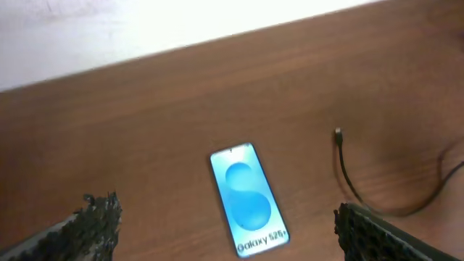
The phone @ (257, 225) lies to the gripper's right.
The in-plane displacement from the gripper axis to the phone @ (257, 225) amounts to 3.4 centimetres right and 18.7 centimetres down.
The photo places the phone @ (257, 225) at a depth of 32.4 centimetres.
